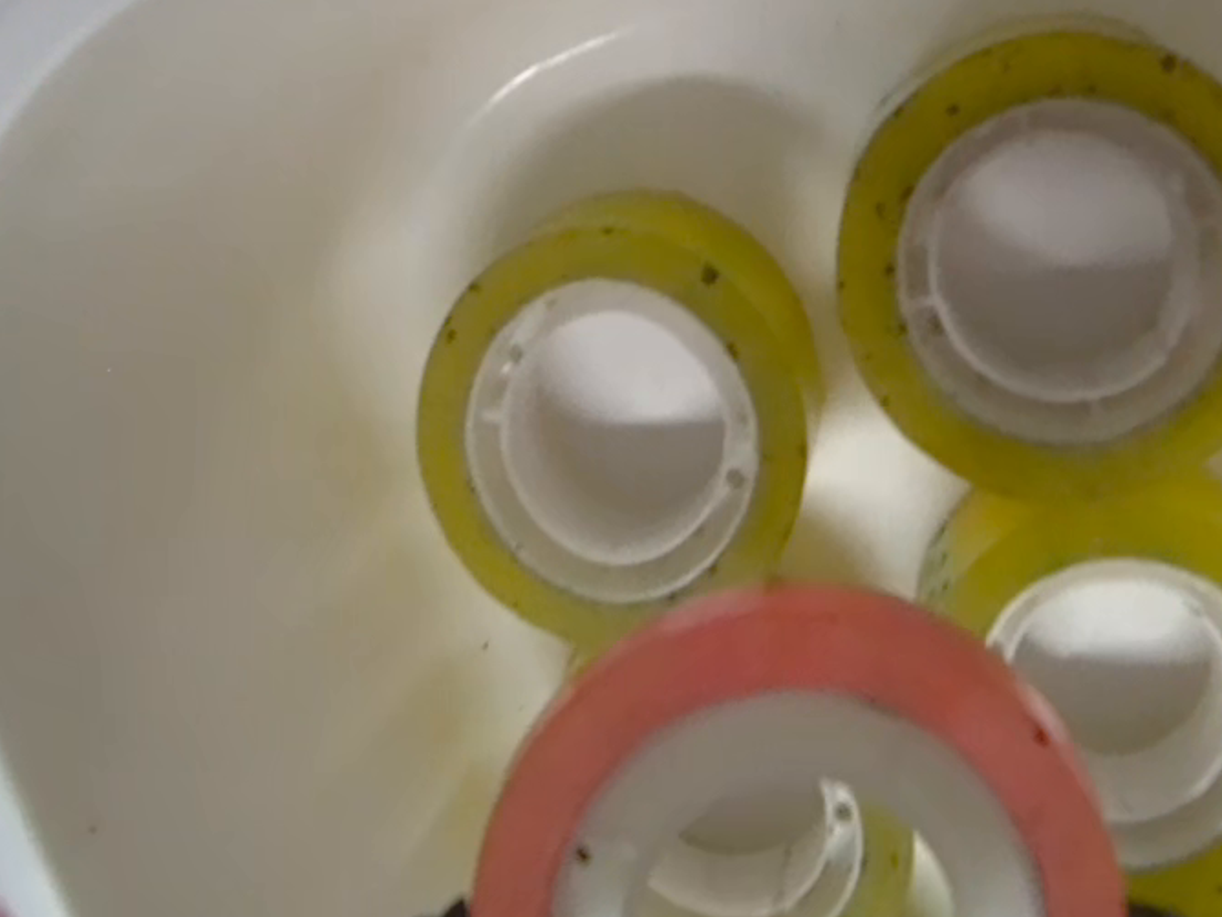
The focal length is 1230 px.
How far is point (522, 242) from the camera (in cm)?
14.4
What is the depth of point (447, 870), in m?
0.156
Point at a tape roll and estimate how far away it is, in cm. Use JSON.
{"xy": [1067, 209], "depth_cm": 13.6}
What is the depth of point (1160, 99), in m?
0.126
